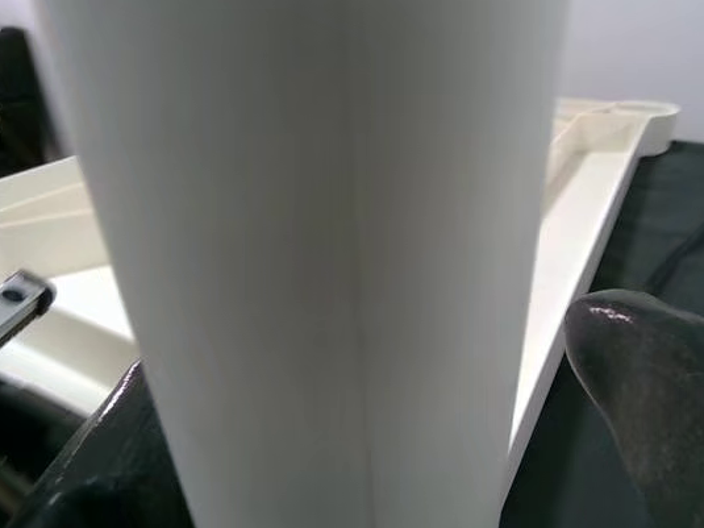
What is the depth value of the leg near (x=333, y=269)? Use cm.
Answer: 5.8
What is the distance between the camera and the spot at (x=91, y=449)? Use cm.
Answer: 6.2
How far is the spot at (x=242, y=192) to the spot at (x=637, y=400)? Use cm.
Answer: 6.1
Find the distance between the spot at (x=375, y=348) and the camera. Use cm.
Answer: 6.0
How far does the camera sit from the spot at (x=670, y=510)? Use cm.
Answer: 6.8
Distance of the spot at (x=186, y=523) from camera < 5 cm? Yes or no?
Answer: no
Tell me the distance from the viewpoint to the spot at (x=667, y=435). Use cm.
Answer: 6.7
